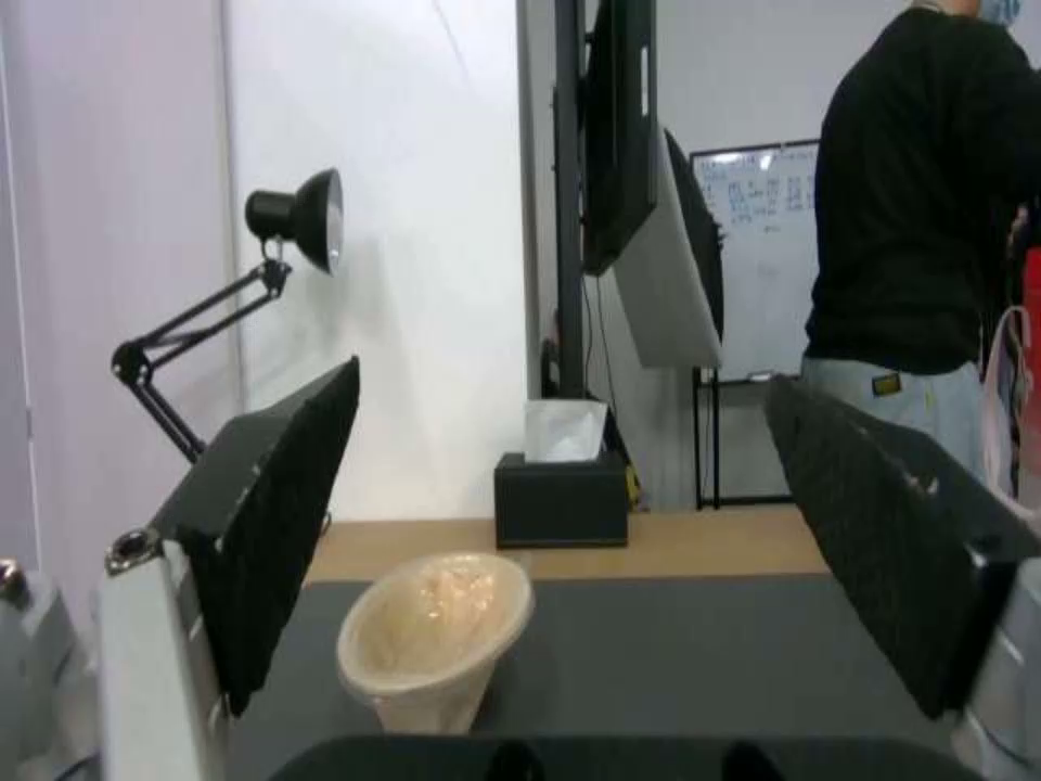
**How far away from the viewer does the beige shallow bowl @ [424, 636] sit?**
I'd say 0.500 m.

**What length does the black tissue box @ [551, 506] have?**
I'd say 0.196 m.

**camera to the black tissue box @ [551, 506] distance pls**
That's 0.789 m.

